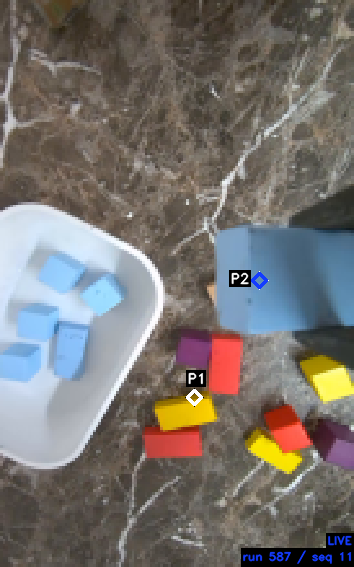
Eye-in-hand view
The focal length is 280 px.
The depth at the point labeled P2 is 76mm.
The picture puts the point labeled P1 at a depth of 320mm.
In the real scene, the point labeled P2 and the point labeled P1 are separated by 275mm, point to point.
